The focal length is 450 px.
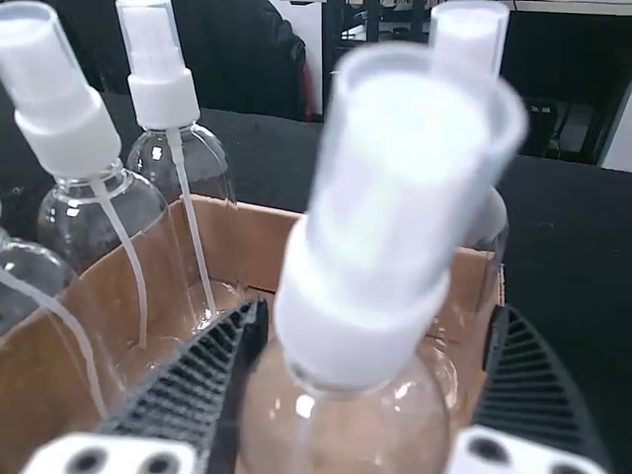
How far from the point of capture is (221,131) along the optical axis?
0.38 meters

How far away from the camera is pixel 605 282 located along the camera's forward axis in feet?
0.76

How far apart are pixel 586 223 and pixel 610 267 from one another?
0.04 meters

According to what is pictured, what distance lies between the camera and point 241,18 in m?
0.80

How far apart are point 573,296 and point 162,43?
0.22 metres

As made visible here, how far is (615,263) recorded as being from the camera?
0.797 feet

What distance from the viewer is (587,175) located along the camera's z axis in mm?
310

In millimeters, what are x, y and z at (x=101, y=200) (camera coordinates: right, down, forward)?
(-59, -9, 127)

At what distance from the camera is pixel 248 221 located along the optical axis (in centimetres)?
20.0

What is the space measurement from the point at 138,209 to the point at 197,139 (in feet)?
0.12

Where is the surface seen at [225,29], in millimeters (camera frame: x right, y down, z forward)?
(-149, -357, 789)

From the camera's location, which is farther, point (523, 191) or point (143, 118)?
point (523, 191)

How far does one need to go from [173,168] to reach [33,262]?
2.42 inches

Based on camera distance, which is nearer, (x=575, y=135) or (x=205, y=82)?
(x=205, y=82)

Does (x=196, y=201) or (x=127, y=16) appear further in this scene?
(x=196, y=201)

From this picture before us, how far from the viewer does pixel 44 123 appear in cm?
10.6

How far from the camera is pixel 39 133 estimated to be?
10.7 centimetres

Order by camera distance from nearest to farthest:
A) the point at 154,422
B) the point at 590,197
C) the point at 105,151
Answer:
the point at 154,422 < the point at 105,151 < the point at 590,197

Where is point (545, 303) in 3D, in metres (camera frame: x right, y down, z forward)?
(0.116, 0.035, 0.221)

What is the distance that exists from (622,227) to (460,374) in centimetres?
16.2

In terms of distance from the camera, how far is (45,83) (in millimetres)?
101

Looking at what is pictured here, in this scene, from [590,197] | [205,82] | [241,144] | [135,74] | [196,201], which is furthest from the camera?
[205,82]

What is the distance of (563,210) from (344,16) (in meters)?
1.17
